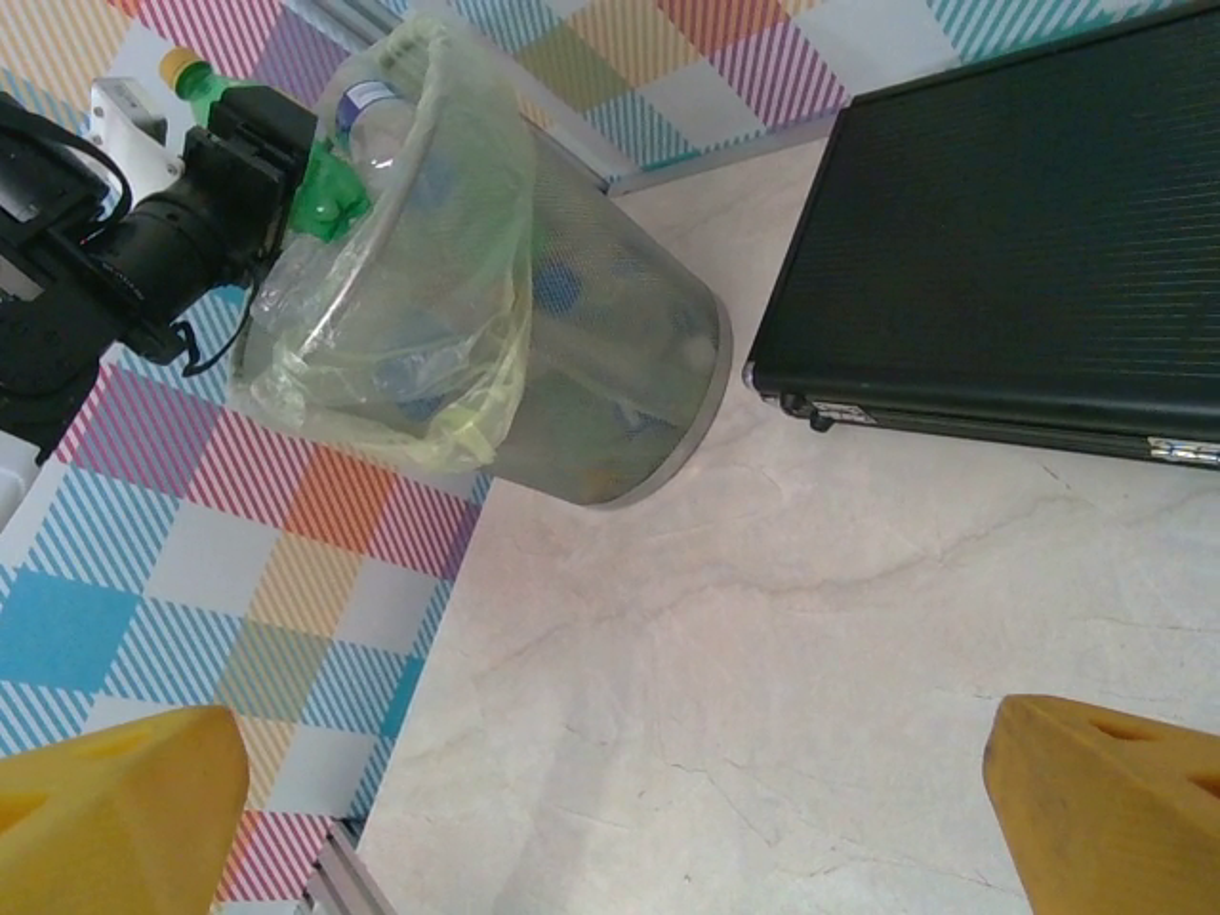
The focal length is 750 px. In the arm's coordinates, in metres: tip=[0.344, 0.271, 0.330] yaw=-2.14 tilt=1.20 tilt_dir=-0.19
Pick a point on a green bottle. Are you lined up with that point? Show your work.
Green bottle: at (332, 199)
Where the gripper would land, going straight down: (1202, 881)
Gap right in the image: about -0.250 m
Gap up in the image: about 0.361 m
Image right, in the arm's axes = (cos(yaw), sin(yaw)) = (cos(-2.14), sin(-2.14)) = (-0.539, -0.842)
Image up, in the arm's axes = (-sin(yaw), cos(yaw)) = (0.842, -0.539)
Move = gap right * image right + gap up * image up = -0.250 * (-0.539, -0.842) + 0.361 * (0.842, -0.539) = (0.439, 0.016) m
Goal = tip + move = (0.344, 0.271) + (0.439, 0.016) = (0.783, 0.287) m
Length of the move = sqrt(0.439^2 + 0.016^2) = 0.439 m
Lined up (within 0.02 m)? 0.439 >= 0.02, so no
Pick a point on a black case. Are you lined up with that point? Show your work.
Black case: at (1001, 275)
Where the gripper would land, going straight down: (1202, 881)
Gap right in the image: about 0.030 m, ignoring height (the point only appears left of the landing spot because of the viewpoint)
Gap up in the image: about 0.247 m
Image right, in the arm's axes = (cos(yaw), sin(yaw)) = (cos(-2.14), sin(-2.14)) = (-0.539, -0.842)
Image up, in the arm's axes = (-sin(yaw), cos(yaw)) = (0.842, -0.539)
Move = gap right * image right + gap up * image up = 0.030 * (-0.539, -0.842) + 0.247 * (0.842, -0.539) = (0.192, -0.158) m
Goal = tip + move = (0.344, 0.271) + (0.192, -0.158) = (0.536, 0.113) m
Length of the move = sqrt(0.192^2 + (-0.158)^2) = 0.249 m
Lined up (within 0.02 m)? 0.249 >= 0.02, so no
